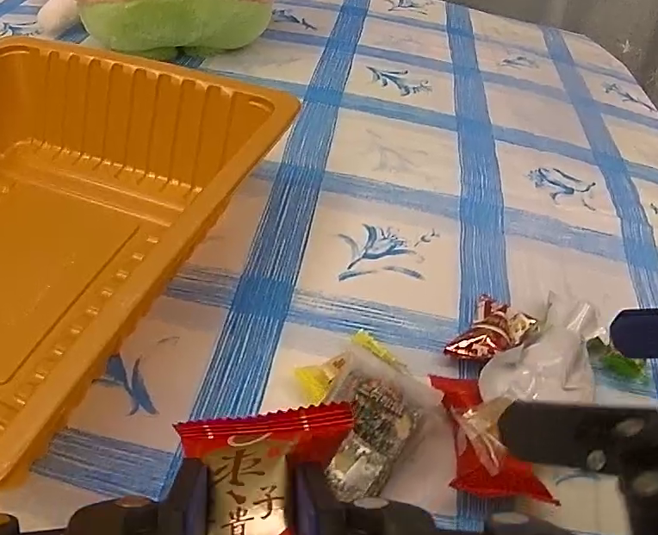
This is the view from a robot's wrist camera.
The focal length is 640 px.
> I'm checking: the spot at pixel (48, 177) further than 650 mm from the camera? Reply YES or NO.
NO
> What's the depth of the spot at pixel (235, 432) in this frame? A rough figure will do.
151 mm
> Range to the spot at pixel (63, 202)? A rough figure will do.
350 mm
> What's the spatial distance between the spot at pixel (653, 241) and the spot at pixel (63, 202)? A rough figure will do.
385 mm
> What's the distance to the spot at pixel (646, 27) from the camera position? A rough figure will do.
730 mm
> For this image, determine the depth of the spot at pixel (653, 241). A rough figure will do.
407 mm
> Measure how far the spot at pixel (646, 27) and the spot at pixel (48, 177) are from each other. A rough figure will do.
743 mm
